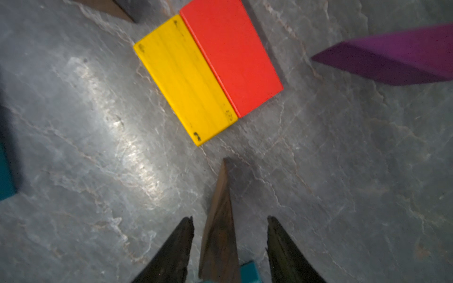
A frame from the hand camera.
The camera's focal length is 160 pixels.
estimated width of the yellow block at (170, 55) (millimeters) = 28
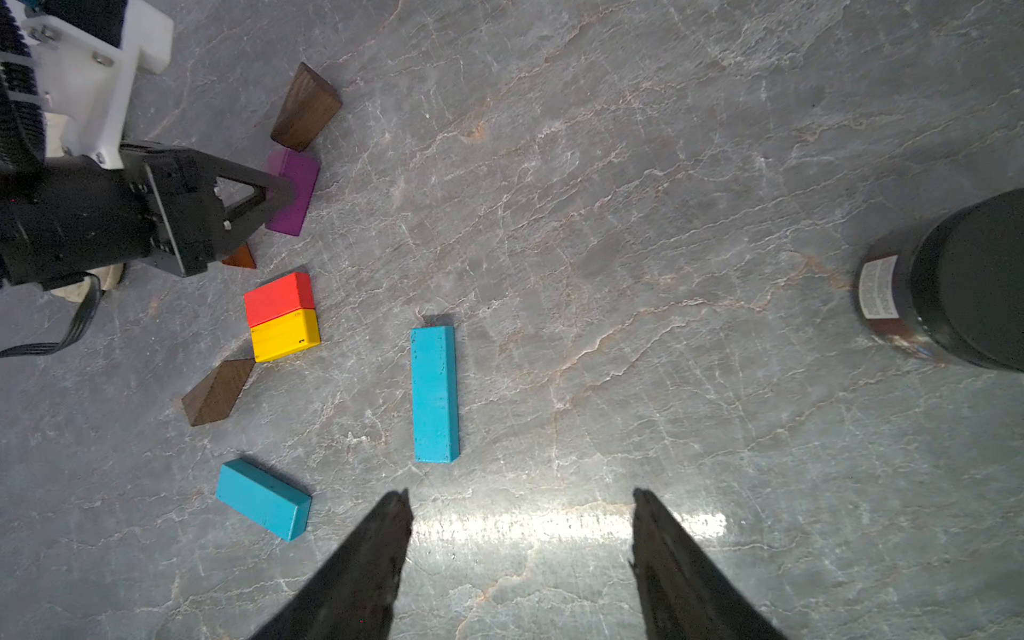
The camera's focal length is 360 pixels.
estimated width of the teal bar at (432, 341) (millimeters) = 32
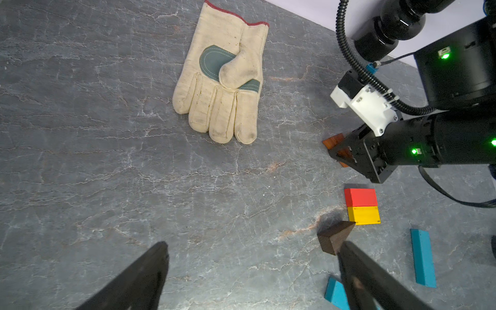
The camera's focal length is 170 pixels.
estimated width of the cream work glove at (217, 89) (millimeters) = 133
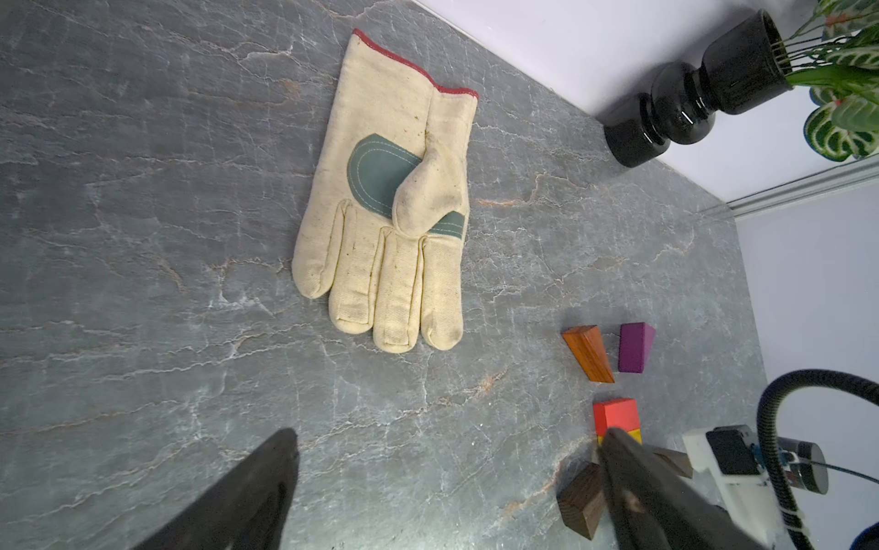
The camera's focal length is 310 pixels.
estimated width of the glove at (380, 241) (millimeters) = 133
